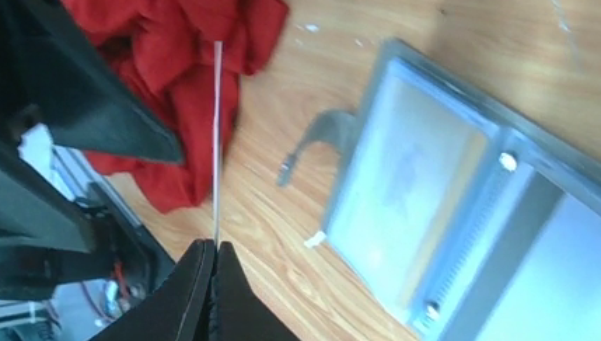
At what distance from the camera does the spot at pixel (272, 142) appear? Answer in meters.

approximately 0.36 meters

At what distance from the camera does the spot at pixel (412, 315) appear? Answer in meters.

approximately 0.25 meters

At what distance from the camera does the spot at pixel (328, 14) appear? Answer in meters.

approximately 0.30 meters

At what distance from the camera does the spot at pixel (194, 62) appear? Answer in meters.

approximately 0.40 meters

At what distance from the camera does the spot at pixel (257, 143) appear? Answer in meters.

approximately 0.37 meters

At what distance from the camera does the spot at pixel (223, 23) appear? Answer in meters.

approximately 0.36 meters

